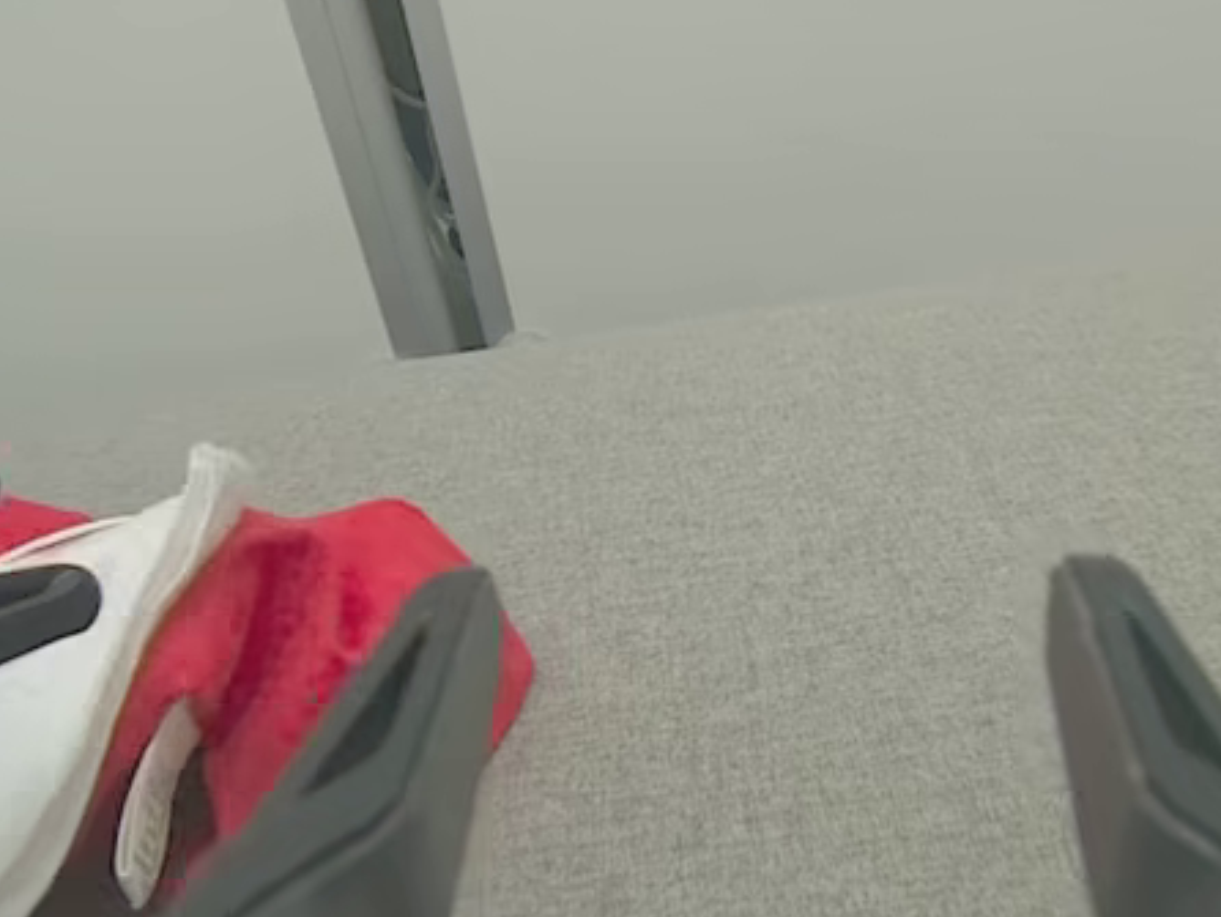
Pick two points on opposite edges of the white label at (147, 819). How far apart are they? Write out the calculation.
Actual size ≈ 3.7 cm
Edge pixels: (128, 901), (176, 701)
Size in pixels = √((176 - 128)² + (901 - 701)²) = 206 px
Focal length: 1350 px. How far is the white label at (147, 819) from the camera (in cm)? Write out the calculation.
Depth = focal length · actual size / size in pixels = 1350 · 3.7 / 206 = 24.2 cm
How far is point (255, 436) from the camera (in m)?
0.410
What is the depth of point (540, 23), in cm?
67.1
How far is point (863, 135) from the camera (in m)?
0.708
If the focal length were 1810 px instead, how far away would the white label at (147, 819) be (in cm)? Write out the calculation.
Depth = focal length · actual size / size in pixels = 1810 · 3.7 / 206 = 32.5 cm
